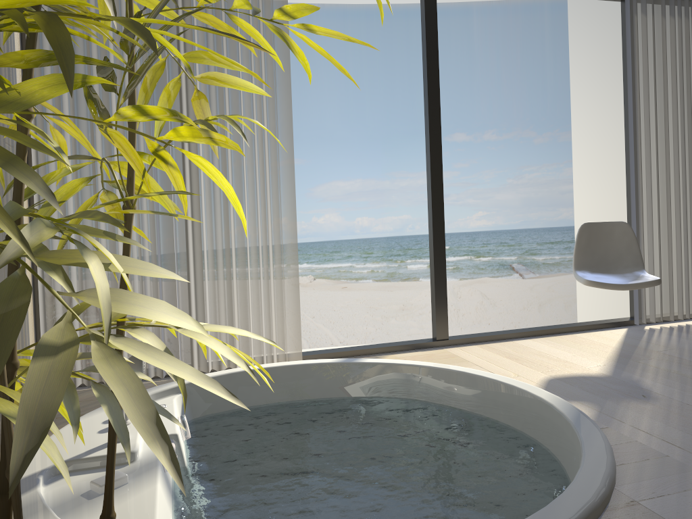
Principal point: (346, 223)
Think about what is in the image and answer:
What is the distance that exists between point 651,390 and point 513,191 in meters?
11.9

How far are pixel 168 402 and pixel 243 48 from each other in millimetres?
1722

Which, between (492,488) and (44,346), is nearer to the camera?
(44,346)

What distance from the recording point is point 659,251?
3657 millimetres

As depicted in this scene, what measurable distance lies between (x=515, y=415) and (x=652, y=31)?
2732mm

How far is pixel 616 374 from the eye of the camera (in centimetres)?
272

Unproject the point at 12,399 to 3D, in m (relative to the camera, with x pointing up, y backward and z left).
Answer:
(-0.14, -0.48, 0.27)

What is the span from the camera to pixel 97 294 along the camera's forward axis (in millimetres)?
363

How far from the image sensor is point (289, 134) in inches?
118

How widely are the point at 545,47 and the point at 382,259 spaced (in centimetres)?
619

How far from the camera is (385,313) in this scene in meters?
13.9

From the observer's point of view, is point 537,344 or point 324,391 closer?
point 324,391

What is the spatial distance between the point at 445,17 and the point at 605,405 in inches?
507

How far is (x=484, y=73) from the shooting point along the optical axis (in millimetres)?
13901

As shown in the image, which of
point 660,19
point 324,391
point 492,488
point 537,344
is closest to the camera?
point 492,488

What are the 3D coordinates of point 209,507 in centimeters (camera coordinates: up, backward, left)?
(-75, -158, 36)

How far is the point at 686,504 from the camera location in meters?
1.29

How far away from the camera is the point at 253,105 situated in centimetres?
295

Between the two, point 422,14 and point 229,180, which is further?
point 422,14

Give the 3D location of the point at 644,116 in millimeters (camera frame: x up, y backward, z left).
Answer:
(651, -3638, -1814)

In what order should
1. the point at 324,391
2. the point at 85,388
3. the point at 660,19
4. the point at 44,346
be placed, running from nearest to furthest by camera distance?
the point at 44,346
the point at 324,391
the point at 85,388
the point at 660,19

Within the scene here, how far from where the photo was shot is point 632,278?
310 centimetres

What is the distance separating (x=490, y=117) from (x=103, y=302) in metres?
14.2
